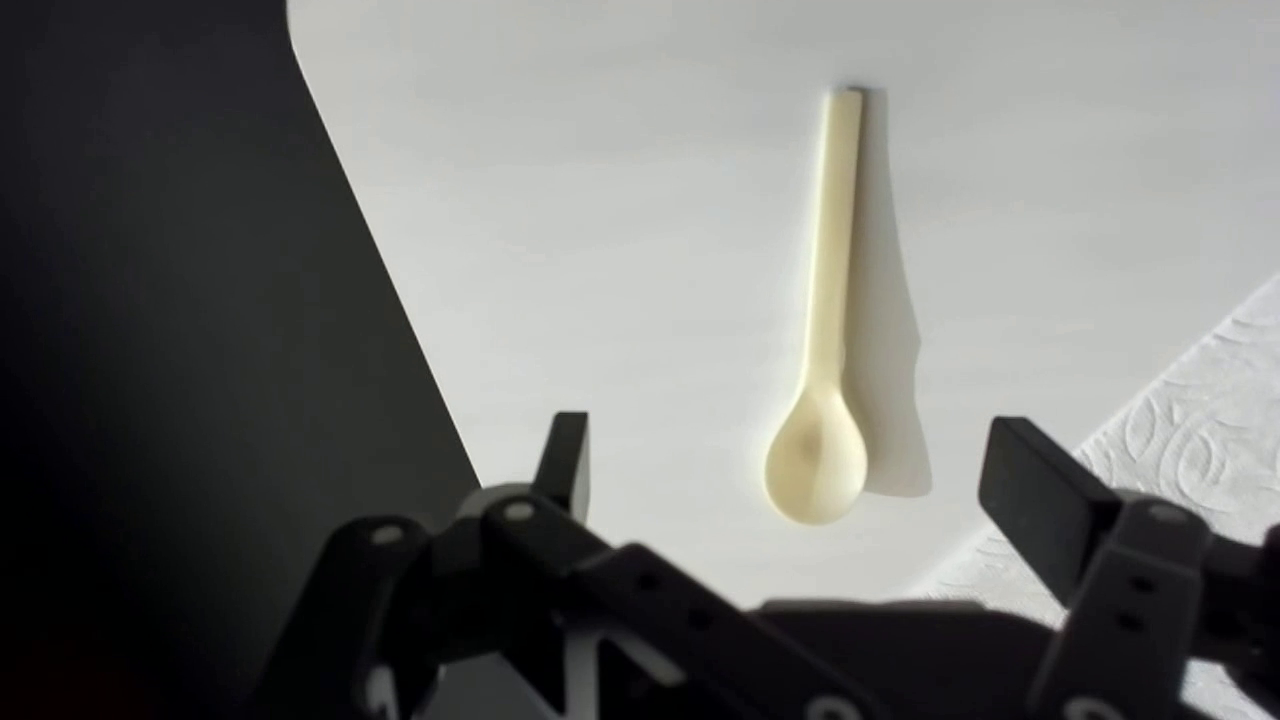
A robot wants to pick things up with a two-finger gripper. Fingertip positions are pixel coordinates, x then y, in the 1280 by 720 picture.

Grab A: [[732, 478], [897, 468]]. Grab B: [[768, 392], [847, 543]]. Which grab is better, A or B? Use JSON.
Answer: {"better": "A", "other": "slips"}

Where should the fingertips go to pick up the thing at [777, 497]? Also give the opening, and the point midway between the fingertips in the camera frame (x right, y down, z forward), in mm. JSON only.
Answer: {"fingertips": [[699, 426], [938, 442]], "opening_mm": 83, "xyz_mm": [60, 25, 257]}

